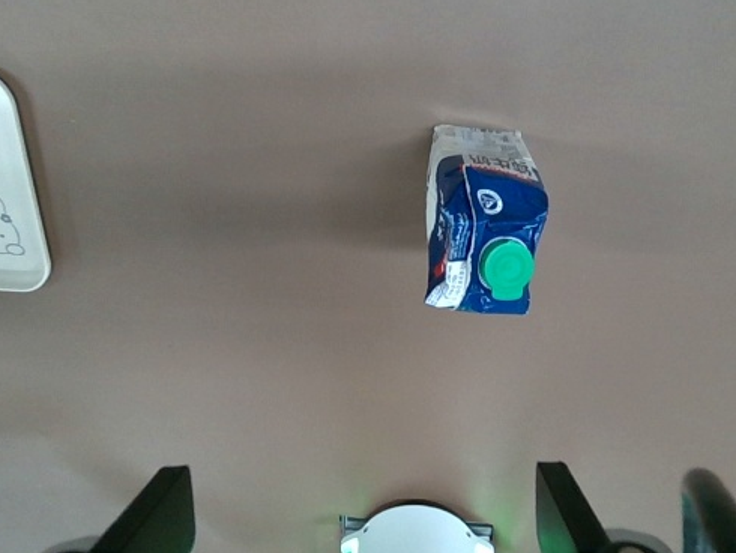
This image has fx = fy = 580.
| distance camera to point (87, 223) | 0.582 meters. |
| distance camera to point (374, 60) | 0.484 meters. |
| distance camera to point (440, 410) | 0.638 meters. |
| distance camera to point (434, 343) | 0.601 meters. |
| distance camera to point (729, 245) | 0.519 meters. |
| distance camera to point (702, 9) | 0.437 meters. |
